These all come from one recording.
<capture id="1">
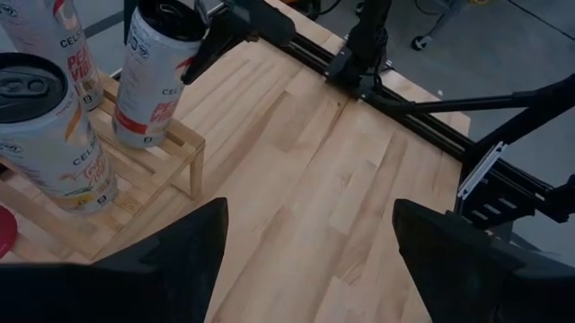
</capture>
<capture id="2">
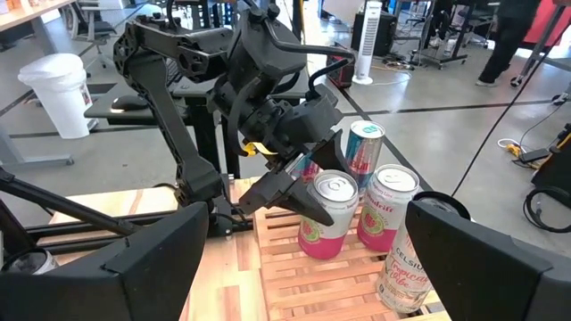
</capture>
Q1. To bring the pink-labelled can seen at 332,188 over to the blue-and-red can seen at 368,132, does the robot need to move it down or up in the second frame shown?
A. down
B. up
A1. B. up

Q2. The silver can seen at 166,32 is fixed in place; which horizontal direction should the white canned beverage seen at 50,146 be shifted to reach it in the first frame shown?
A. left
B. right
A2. B. right

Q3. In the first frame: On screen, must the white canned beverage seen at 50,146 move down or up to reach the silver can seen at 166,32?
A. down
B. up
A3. B. up

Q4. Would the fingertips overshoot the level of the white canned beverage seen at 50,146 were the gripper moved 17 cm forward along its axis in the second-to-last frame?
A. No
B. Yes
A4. B. Yes

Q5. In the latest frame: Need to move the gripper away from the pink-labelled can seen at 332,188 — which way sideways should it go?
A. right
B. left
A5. B. left

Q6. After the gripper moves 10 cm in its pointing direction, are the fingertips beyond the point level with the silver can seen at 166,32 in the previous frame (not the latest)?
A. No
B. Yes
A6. A. No

